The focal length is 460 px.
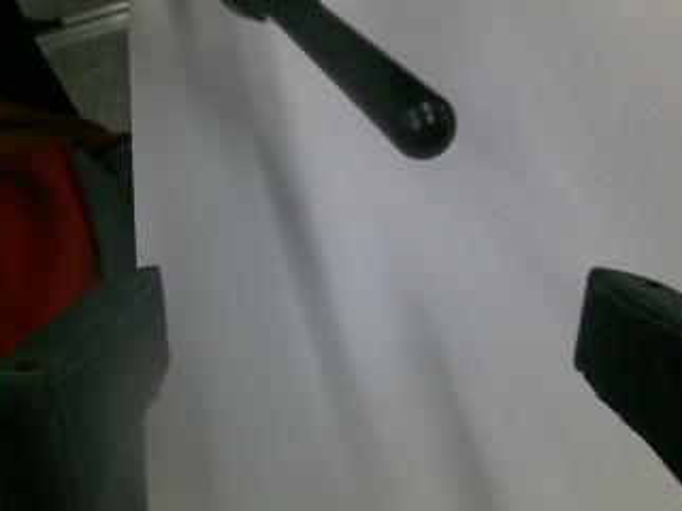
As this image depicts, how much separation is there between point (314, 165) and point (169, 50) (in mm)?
112

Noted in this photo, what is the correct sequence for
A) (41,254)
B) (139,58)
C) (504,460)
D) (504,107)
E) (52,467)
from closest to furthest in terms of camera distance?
(52,467)
(504,460)
(504,107)
(139,58)
(41,254)

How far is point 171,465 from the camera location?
6.77 inches

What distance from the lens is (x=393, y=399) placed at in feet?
0.572

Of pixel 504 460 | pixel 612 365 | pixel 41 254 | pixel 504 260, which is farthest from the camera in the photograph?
pixel 41 254

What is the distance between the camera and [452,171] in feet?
0.673

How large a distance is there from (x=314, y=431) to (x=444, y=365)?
55 mm

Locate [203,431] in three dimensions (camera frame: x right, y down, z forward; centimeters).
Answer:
(-5.3, 6.7, 17.5)

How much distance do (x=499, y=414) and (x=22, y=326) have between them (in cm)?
23.4

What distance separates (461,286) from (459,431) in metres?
0.055

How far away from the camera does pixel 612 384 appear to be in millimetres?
86

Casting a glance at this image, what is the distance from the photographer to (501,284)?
186mm

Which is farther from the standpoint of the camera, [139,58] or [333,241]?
[139,58]

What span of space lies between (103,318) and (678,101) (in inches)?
9.57

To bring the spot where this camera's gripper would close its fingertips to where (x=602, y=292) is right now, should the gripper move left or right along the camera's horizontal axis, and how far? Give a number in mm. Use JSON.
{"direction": "right", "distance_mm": 42}

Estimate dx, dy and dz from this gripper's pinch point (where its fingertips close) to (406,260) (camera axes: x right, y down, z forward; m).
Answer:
(0.021, -0.004, 0.080)

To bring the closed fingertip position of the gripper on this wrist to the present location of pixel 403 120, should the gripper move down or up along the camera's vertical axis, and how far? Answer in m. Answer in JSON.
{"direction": "up", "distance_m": 0.030}

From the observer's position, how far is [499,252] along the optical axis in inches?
7.50

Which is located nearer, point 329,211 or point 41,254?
point 329,211

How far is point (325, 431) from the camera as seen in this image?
17.2 centimetres

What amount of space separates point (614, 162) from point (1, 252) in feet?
1.059

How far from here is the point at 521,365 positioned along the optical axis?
17.4 centimetres

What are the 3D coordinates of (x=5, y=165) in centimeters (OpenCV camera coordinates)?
(-24.1, -6.5, 32.4)

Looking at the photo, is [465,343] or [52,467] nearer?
[52,467]

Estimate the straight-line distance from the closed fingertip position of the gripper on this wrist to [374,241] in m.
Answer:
0.086

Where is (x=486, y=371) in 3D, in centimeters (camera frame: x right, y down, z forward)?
(5.5, 4.3, 17.5)

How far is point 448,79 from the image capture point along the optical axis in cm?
22.2
